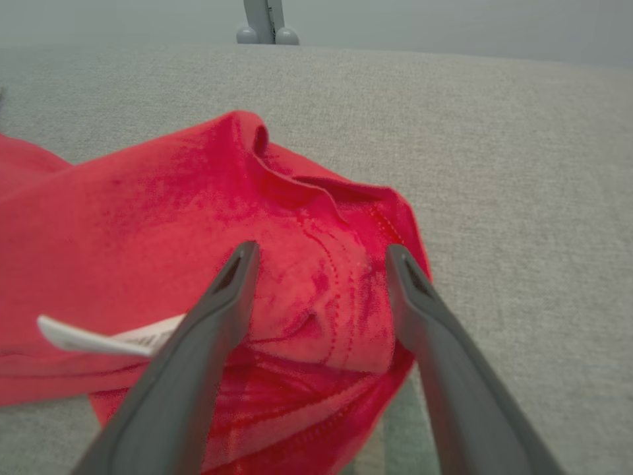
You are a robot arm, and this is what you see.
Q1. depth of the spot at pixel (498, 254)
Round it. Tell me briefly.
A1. The spot at pixel (498, 254) is at a depth of 14cm.

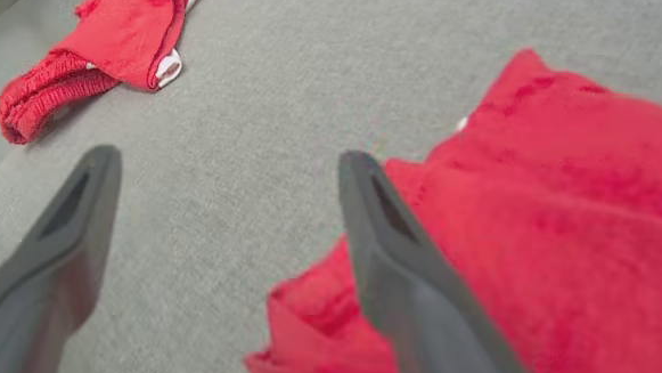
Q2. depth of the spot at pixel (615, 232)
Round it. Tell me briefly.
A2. The spot at pixel (615, 232) is at a depth of 14cm.

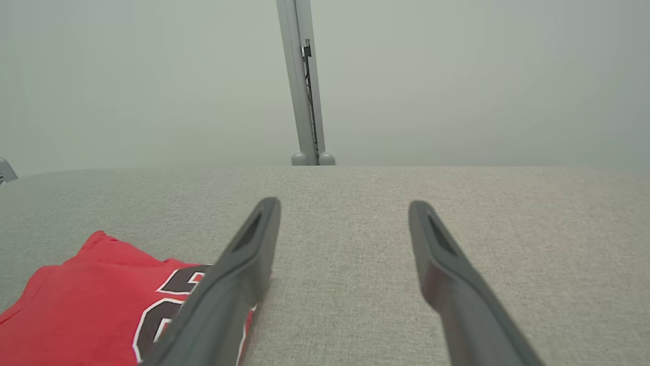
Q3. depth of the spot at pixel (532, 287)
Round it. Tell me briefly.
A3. The spot at pixel (532, 287) is at a depth of 25cm.

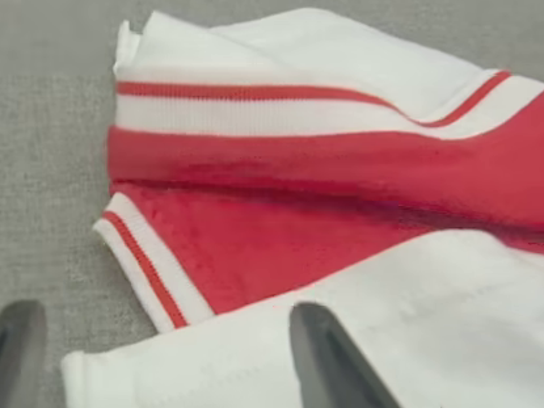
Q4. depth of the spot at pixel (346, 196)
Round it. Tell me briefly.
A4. The spot at pixel (346, 196) is at a depth of 18cm.

